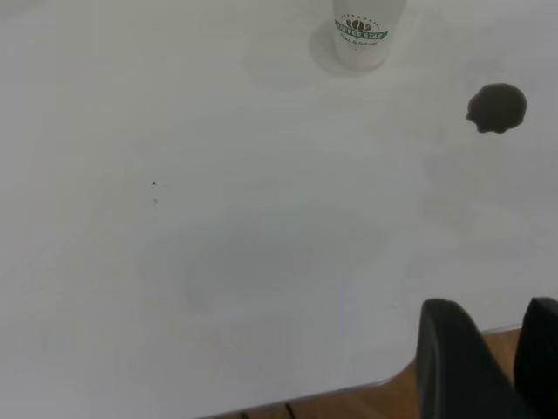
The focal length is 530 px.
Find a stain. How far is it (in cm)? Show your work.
Position in the image: (497, 108)
Edge pixels: (467, 106), (526, 109)
Apparent size = √((526 - 467)² + (109 - 106)²) = 59 px
Physical size ≈ 6.1 cm
Depth = focal length × physical size / apparent size = 530 × 6.1 / 59 = 54.8 cm
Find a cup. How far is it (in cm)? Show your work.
Position in the image: (359, 34)
Edge pixels: (334, 35), (393, 35)
Apparent size = 393 - 334 = 59 px
Physical size ≈ 6.3 cm
Depth = focal length × physical size / apparent size = 530 × 6.3 / 59 = 56.6 cm
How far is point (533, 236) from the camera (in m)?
0.506
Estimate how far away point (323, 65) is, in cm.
60.5
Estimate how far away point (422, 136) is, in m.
0.559
